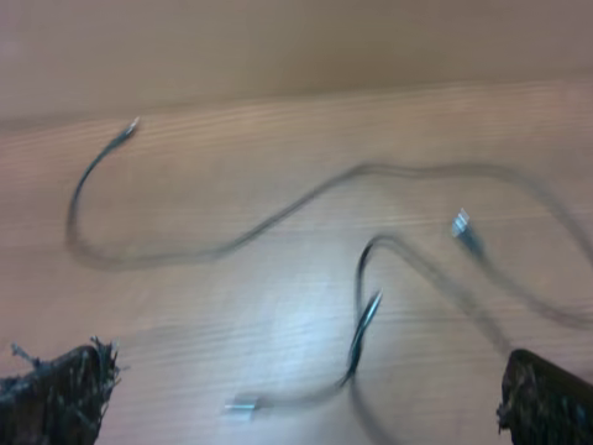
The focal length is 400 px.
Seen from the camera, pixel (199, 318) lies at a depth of 15.9 inches.
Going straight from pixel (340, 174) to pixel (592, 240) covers 10.3 inches.
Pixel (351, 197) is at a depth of 16.8 inches.
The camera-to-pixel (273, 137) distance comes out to 18.0 inches.
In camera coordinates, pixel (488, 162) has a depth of 16.6 inches.
